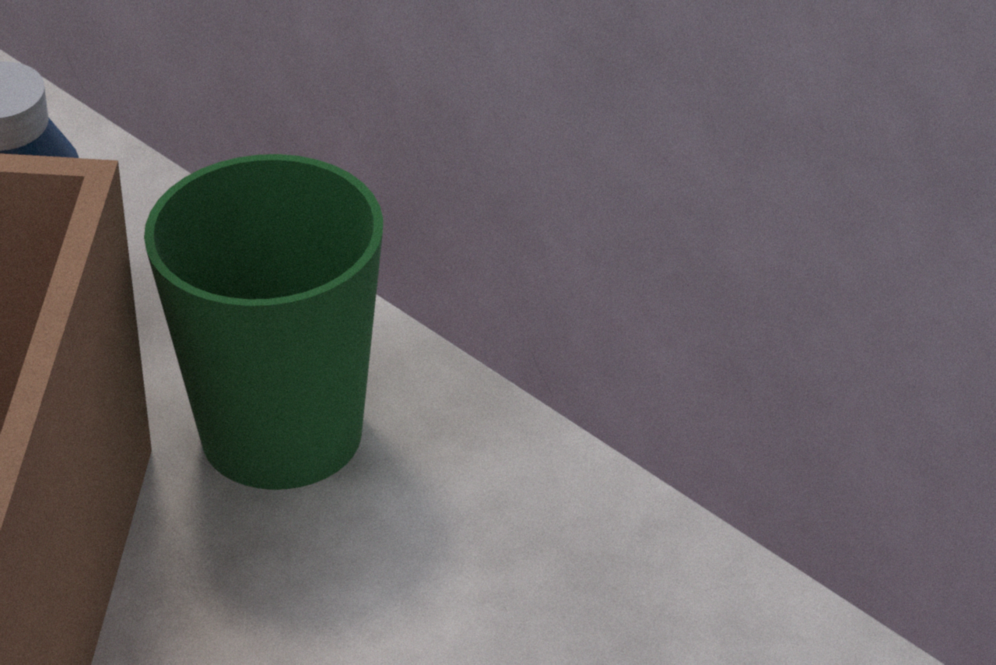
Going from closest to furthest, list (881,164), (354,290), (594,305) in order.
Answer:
(354,290) → (881,164) → (594,305)

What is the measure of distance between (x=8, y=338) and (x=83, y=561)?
3.66 inches

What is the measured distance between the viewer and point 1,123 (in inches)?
49.46

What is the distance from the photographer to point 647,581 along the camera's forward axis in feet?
4.058

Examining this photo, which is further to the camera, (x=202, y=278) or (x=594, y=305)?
(x=594, y=305)

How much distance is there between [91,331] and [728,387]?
489 millimetres

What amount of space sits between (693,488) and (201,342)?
0.489m

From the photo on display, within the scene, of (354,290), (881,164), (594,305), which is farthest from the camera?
(594,305)

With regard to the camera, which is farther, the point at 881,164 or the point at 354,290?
the point at 881,164

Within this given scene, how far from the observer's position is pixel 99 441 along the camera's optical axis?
1208 mm

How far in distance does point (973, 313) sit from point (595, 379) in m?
0.254

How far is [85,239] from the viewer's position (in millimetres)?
1183

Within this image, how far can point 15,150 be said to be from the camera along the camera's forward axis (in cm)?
126.5

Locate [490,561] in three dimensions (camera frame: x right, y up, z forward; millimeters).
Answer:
(-2, -72, 1246)

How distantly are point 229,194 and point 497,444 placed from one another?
119 mm

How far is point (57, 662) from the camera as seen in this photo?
116.9 cm

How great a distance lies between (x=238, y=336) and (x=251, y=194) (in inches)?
2.63

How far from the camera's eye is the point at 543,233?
65.80 inches

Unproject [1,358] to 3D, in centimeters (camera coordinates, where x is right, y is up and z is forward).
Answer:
(-15.8, -0.8, 126.0)

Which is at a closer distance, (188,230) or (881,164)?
(188,230)

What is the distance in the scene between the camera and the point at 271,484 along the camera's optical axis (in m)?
1.272

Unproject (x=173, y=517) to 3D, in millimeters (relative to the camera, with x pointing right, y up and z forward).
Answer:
(-103, -59, 1265)

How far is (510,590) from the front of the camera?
4.054ft
